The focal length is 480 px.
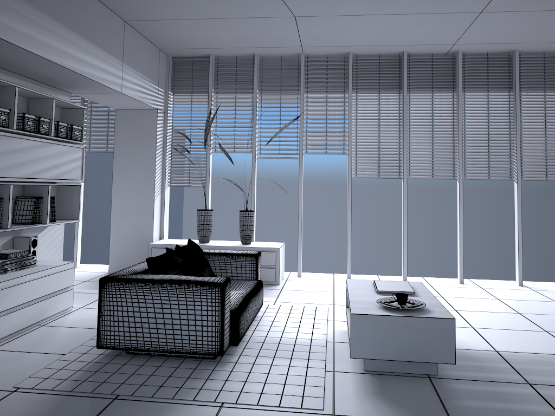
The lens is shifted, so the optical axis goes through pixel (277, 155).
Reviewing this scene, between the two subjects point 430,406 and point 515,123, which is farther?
point 515,123

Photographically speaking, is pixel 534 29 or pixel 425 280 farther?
pixel 425 280

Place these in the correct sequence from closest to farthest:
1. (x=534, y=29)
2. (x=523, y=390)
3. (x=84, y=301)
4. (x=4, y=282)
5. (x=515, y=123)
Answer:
(x=523, y=390), (x=4, y=282), (x=84, y=301), (x=534, y=29), (x=515, y=123)

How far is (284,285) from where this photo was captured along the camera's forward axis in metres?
5.81

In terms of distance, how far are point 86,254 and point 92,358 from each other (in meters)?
11.3

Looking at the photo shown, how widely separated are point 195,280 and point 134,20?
3421mm

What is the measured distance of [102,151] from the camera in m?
6.99

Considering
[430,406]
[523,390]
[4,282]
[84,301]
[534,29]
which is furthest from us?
[534,29]

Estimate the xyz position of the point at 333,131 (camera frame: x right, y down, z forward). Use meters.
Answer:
(0.77, -0.33, 6.59)

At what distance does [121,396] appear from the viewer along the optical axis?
2687 millimetres

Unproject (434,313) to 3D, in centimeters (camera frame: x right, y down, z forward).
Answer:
(102, 103, 311)

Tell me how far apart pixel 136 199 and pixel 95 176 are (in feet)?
27.3

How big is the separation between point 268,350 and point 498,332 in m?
2.01

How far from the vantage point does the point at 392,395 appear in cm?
276

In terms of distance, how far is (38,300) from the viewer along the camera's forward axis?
4.00 m

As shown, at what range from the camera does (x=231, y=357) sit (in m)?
3.33

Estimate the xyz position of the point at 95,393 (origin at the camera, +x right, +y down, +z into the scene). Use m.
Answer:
(-1.03, 1.36, 2.72)

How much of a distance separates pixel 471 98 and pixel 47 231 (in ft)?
17.8

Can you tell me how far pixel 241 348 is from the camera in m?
3.51

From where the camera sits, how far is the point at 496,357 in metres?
3.43

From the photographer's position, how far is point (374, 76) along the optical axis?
6.56 meters

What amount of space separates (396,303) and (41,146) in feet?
11.2

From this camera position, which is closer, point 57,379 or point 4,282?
point 57,379
